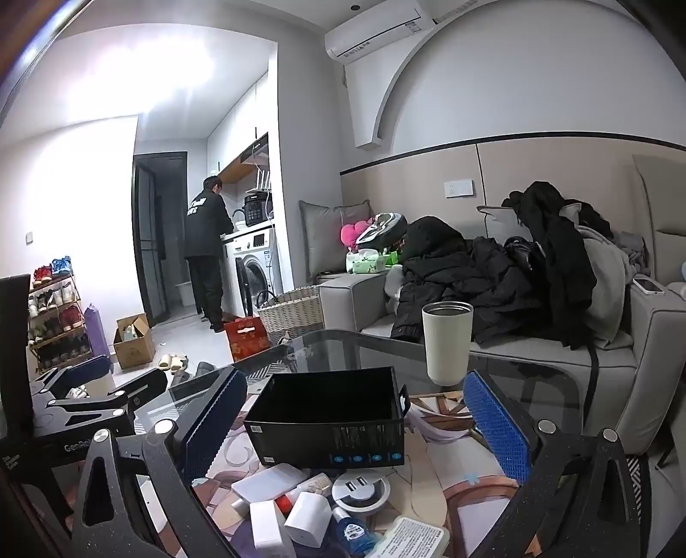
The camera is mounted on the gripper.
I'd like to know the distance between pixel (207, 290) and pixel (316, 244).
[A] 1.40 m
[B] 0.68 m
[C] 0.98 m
[A] 1.40 m

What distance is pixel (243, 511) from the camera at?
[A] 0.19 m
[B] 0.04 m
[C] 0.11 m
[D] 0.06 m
[A] 0.19 m

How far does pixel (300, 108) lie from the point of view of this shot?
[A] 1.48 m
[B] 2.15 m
[A] 1.48 m

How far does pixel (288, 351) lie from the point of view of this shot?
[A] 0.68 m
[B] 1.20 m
[A] 0.68 m

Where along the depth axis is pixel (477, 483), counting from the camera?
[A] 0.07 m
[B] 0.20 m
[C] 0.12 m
[B] 0.20 m

